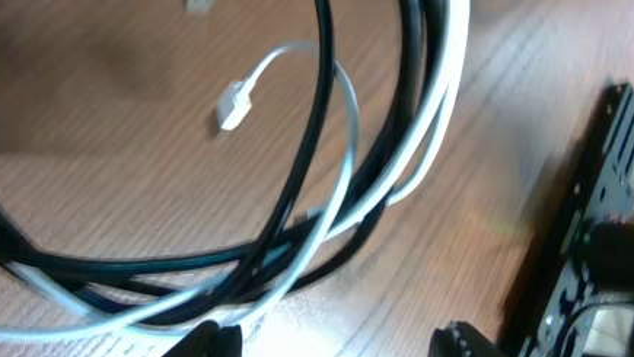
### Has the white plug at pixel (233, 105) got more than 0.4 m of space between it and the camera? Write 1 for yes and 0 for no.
0

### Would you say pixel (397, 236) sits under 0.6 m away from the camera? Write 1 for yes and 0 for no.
1

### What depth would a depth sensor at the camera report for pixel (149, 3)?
~0.238 m

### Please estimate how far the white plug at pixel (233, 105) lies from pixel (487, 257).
~0.238 m

